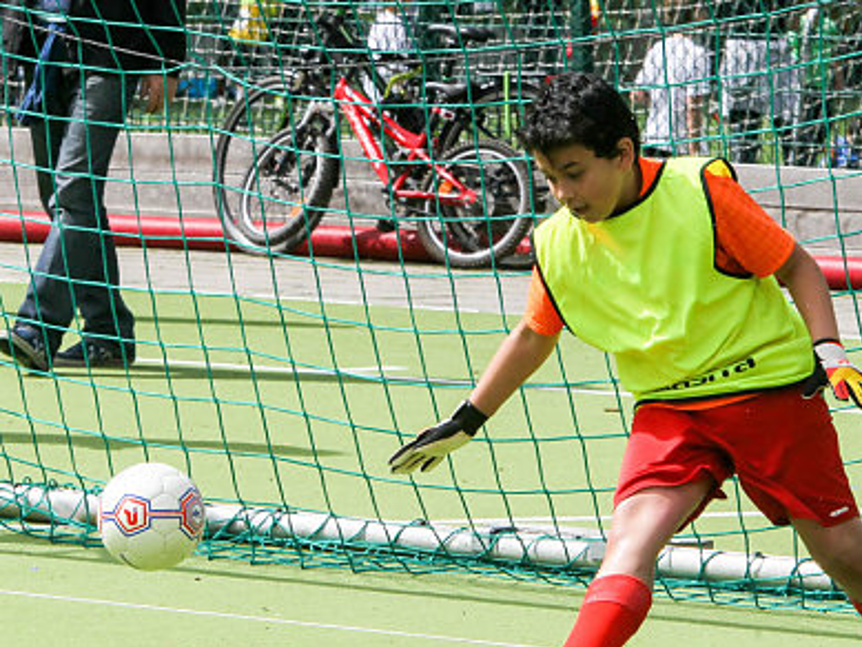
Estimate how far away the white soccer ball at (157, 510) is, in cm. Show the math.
Edge pixels: (97, 516), (205, 516)
Real span ~ 27.5 cm
Span in pixels = 205 - 97 = 108 px
Focal length ~ 4210 px
Depth = focal length * real span / span in pixels = 4210 * 27.5 / 108 = 1072.0 cm
